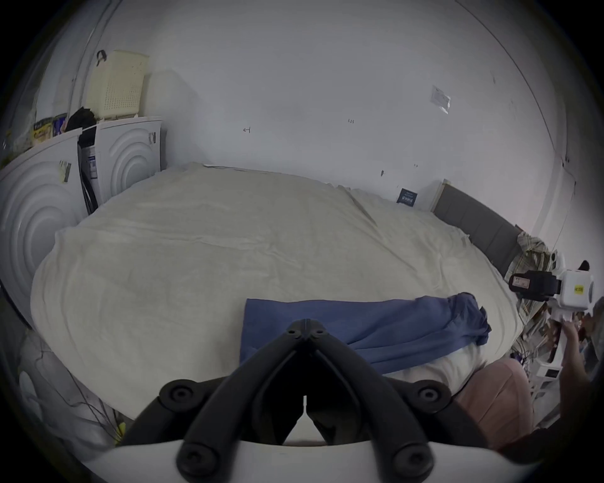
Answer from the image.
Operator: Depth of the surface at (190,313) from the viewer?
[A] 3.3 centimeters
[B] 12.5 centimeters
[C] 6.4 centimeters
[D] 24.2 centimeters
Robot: D
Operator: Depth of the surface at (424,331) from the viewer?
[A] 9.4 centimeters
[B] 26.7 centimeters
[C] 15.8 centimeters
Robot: B
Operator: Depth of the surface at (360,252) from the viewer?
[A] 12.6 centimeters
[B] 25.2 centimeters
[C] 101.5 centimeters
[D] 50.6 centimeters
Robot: D
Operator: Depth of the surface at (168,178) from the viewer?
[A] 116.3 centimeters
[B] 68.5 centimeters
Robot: B
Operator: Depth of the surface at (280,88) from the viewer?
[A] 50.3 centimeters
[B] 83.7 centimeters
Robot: B
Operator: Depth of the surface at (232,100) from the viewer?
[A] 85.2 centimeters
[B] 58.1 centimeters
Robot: A
